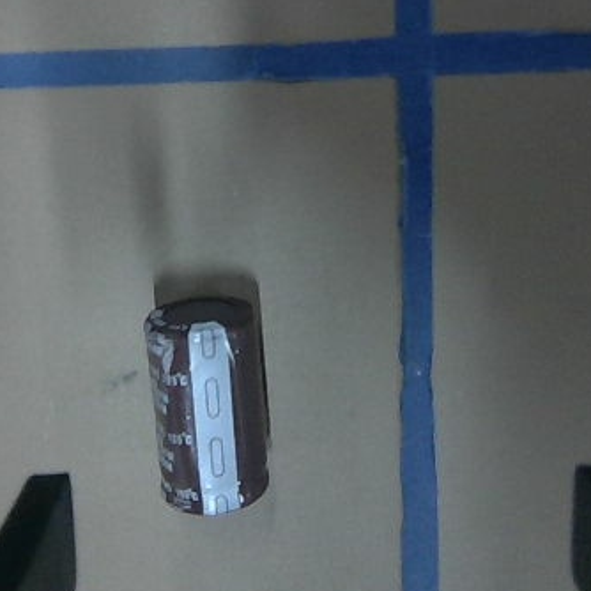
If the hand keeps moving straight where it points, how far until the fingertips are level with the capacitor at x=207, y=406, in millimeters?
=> ~48 millimeters
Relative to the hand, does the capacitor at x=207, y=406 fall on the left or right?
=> left
